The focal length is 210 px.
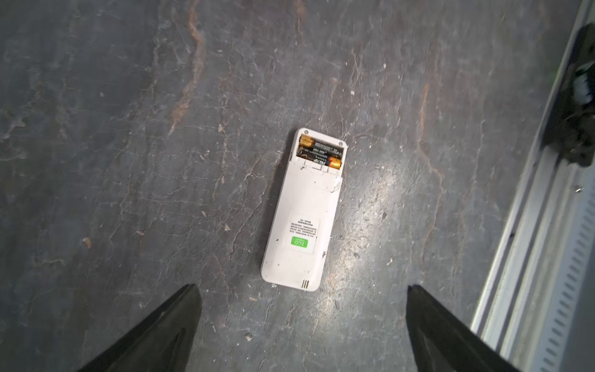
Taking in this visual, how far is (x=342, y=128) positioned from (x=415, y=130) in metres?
0.089

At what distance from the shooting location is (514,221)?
9.98 inches

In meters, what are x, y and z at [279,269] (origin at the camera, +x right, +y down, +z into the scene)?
(-0.019, 0.073, 0.182)

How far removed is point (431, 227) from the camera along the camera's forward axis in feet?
0.761

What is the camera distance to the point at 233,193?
0.198 m

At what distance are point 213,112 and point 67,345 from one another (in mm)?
213

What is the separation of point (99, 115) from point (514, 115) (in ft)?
1.523

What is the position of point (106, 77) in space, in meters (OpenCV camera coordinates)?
(-0.176, -0.087, 0.188)

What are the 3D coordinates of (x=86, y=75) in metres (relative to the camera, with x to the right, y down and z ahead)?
(-0.192, -0.086, 0.185)

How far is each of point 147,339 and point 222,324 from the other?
0.144m

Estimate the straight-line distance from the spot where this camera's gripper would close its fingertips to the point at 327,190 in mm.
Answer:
114

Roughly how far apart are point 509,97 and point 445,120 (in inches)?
4.14

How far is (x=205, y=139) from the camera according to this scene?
198 millimetres

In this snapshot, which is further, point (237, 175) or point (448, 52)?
point (448, 52)

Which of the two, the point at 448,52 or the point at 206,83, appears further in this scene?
the point at 448,52

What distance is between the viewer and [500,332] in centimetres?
23.7

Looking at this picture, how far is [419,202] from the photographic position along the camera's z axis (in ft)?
0.762

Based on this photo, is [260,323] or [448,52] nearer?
[260,323]

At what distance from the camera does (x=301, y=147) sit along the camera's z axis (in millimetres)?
200

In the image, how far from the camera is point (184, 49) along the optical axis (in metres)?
0.202

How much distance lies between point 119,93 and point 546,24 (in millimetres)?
544

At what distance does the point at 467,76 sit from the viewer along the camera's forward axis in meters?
0.261

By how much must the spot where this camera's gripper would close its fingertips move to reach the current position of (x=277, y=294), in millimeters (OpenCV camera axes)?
(-21, 51, 103)

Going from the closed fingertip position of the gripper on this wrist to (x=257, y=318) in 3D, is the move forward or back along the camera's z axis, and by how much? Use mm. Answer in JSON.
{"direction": "forward", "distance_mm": 98}

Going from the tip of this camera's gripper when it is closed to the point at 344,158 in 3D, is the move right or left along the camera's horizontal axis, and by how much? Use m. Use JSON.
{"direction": "right", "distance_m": 0.043}
